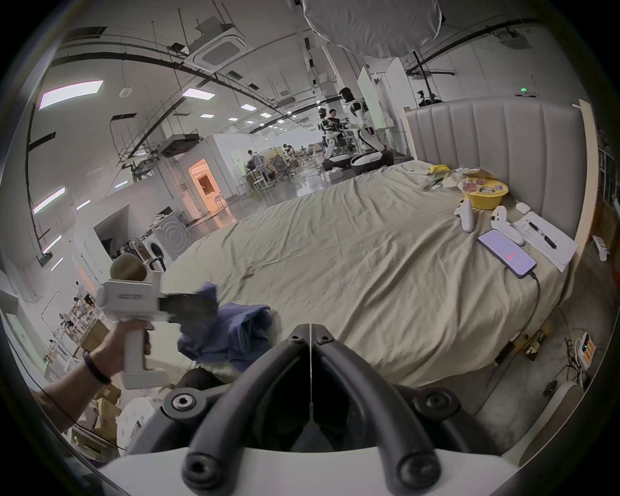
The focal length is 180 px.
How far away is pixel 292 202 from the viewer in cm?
115.3

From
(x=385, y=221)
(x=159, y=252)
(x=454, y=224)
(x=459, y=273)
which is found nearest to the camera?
(x=459, y=273)

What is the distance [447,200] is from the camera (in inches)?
20.08

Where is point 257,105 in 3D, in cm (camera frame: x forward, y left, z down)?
(591.2, 219.6, -596.4)

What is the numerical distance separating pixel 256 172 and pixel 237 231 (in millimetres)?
5697

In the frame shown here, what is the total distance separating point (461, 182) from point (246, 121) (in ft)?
27.572

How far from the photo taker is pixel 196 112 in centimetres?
521.5

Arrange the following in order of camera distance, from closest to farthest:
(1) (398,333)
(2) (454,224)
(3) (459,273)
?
1. (1) (398,333)
2. (3) (459,273)
3. (2) (454,224)

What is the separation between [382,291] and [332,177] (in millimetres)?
3407

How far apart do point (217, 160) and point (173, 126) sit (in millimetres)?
2629

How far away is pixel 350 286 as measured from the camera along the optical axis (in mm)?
390

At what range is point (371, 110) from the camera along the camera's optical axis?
3.111 m

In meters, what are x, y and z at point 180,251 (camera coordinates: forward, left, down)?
(2.489, 2.103, 0.057)

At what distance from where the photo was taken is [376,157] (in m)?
2.552

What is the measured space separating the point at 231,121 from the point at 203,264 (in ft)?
26.648

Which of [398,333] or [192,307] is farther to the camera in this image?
[192,307]

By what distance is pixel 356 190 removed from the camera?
906 mm

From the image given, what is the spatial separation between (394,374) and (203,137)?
884.8cm

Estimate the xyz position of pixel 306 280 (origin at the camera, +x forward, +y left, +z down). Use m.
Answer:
(0.463, 0.010, 0.083)

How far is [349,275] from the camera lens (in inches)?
16.65

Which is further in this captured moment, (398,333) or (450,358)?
(398,333)

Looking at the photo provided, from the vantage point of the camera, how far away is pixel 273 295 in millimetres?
458

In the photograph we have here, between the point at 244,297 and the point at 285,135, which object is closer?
the point at 244,297
